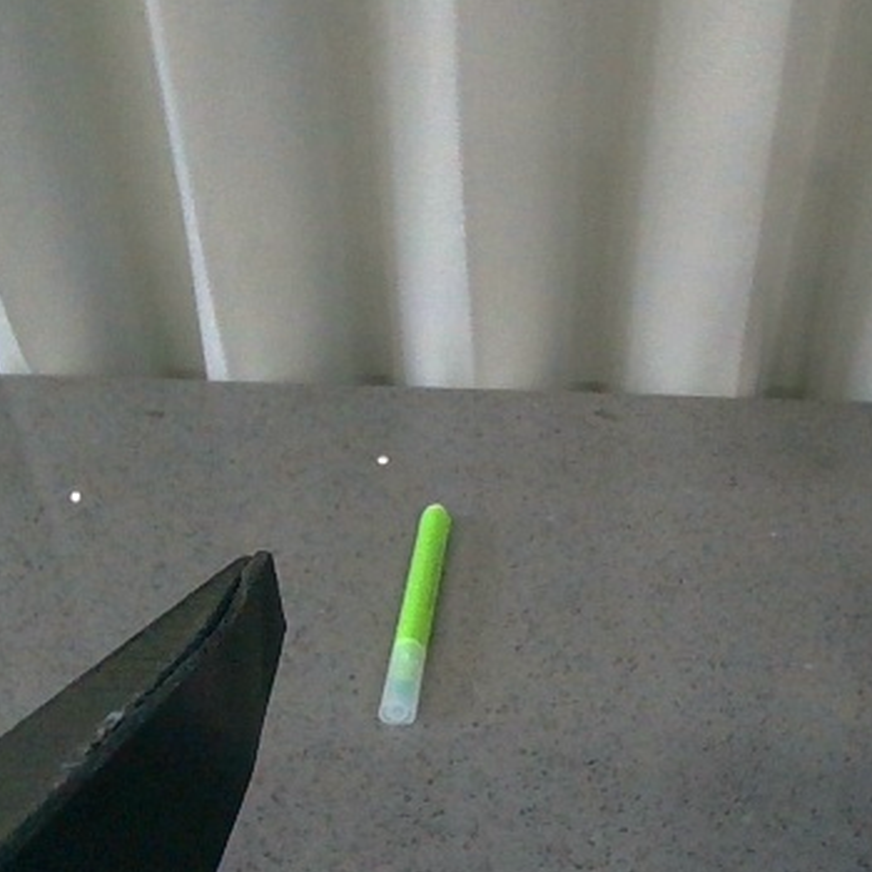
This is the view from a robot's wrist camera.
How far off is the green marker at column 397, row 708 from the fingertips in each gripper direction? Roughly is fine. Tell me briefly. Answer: 9 centimetres left, 26 centimetres down and 22 centimetres forward in the hand's frame.
